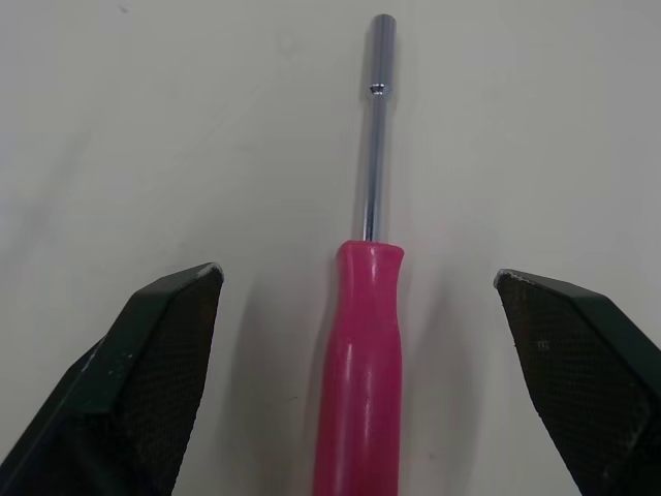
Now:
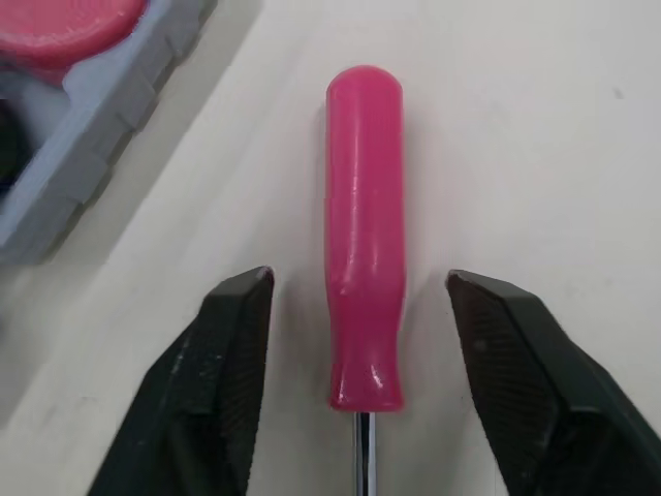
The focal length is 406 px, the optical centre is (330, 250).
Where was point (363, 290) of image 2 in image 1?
moved
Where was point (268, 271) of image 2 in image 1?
on the gripper
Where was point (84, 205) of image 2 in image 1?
out of view
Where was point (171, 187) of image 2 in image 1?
out of view
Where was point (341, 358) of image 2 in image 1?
moved
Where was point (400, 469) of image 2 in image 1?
out of view
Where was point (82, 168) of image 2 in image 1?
out of view
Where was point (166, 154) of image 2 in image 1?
out of view
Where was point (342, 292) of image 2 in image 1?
moved
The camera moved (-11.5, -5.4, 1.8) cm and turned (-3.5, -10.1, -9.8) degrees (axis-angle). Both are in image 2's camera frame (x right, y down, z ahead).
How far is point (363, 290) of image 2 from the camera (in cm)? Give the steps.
Match in image 1: it moved, so can't triangulate
Estimated depth ≈ 9.7 cm
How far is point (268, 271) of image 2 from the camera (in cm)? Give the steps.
Match in image 1: it moves with the camera, so can't triangulate
Estimated depth ≈ 10.4 cm
